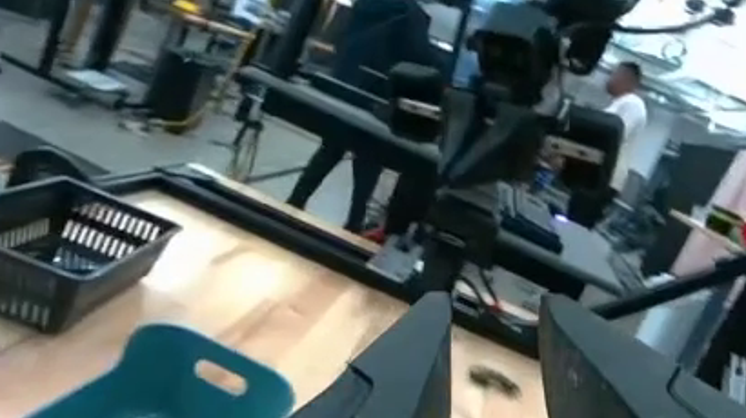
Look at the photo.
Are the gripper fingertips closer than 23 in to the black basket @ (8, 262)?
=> Yes
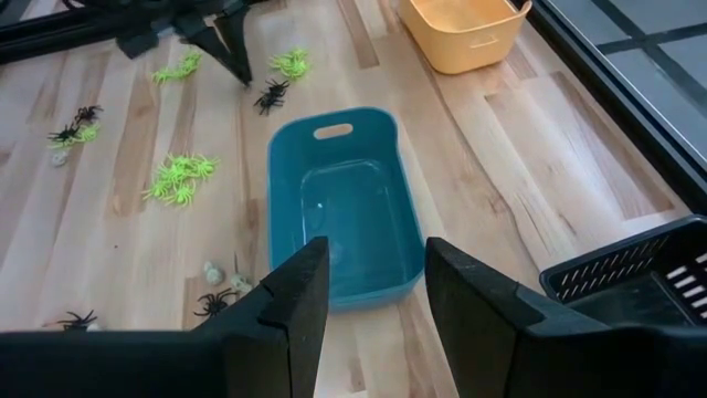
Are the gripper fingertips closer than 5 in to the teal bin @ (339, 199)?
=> No
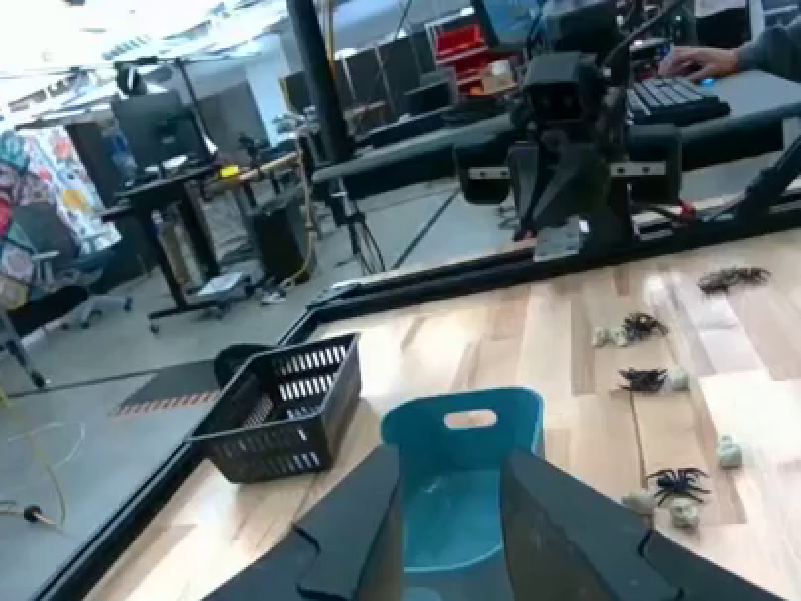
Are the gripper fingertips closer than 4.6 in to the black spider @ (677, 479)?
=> No
